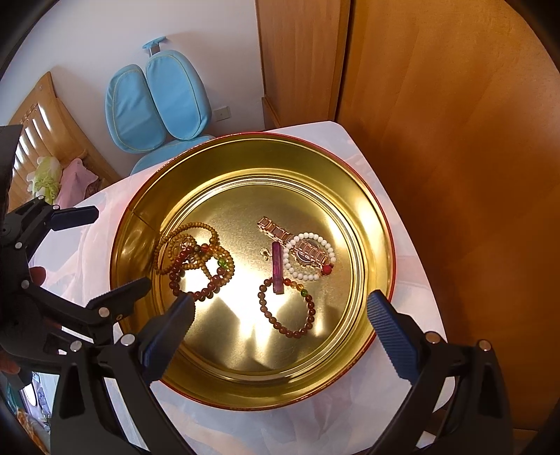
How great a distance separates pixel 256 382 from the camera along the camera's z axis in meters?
0.188

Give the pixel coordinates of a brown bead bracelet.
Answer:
(291, 326)

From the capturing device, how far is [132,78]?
481 mm

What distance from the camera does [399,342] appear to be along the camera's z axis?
72mm

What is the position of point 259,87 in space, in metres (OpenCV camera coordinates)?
(-0.128, -0.798, 0.985)

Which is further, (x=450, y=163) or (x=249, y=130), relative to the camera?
(x=249, y=130)

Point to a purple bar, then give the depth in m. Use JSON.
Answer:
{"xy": [277, 270], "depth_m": 0.244}

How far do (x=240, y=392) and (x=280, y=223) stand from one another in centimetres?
20.0

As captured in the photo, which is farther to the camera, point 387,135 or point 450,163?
point 387,135

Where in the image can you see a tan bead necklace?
[196,228]

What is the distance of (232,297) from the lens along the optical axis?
0.772ft

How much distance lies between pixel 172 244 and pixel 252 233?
106 millimetres

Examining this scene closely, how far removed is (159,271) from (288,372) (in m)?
0.195

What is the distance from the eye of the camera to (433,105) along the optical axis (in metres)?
0.183

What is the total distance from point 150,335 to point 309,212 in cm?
23.1

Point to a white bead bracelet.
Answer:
(308, 277)

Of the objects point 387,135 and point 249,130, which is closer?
point 387,135

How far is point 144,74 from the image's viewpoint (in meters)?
0.510

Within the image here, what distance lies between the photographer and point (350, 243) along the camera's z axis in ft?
0.807

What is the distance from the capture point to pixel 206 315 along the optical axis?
226mm

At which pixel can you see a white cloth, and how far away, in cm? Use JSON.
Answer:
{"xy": [417, 266], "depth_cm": 24.5}

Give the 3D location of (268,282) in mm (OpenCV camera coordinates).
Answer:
(-16, 57, 240)

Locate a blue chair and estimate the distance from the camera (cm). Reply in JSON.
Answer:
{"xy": [154, 102], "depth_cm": 60.0}
